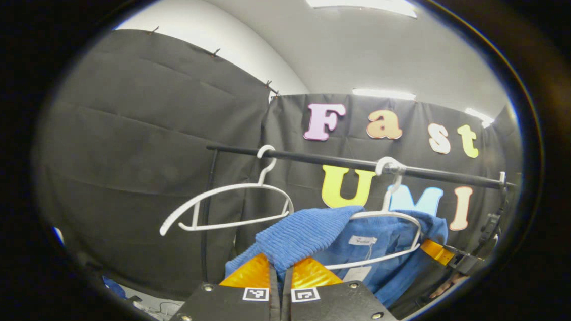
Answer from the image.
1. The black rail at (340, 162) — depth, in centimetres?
26.6 centimetres.
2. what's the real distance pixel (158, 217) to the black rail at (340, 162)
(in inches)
The distance is about 36.1 inches.
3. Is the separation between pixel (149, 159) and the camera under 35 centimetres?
Nope
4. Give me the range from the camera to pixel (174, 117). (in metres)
0.711 metres, roughly.
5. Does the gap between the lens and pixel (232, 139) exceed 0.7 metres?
Yep
